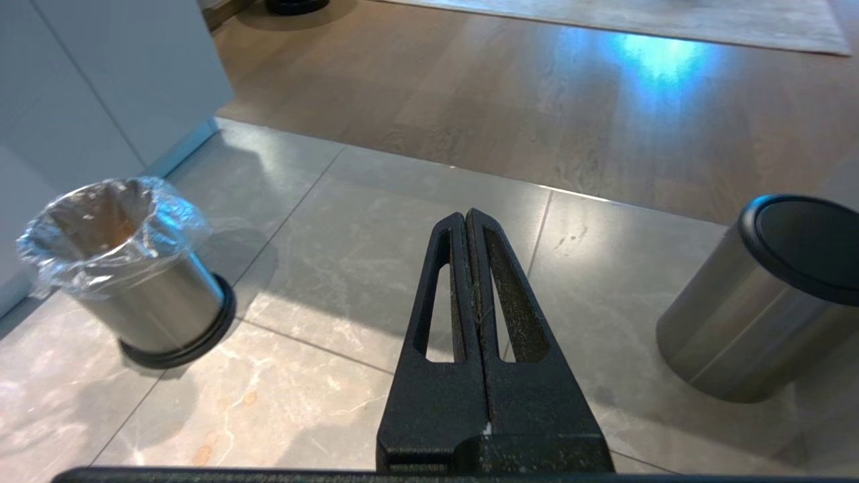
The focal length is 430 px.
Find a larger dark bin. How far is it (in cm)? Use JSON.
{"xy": [758, 302], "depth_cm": 59.1}
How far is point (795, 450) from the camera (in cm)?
67.6
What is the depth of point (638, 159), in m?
1.12
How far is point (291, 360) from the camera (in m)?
0.80
